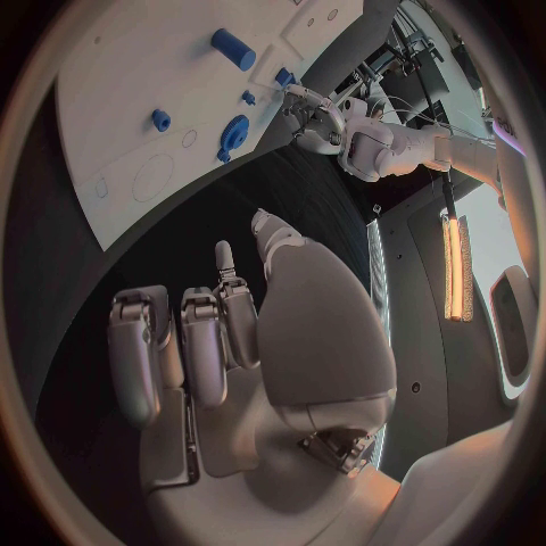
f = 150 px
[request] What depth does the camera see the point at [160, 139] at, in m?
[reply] About 0.126 meters
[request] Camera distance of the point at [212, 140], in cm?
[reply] About 21.3 centimeters
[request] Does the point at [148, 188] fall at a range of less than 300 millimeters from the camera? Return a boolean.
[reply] True
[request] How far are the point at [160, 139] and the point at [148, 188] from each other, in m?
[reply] About 0.060 meters
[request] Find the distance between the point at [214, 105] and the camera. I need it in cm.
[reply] About 15.8 centimeters
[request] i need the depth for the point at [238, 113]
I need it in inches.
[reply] About 8.4 inches
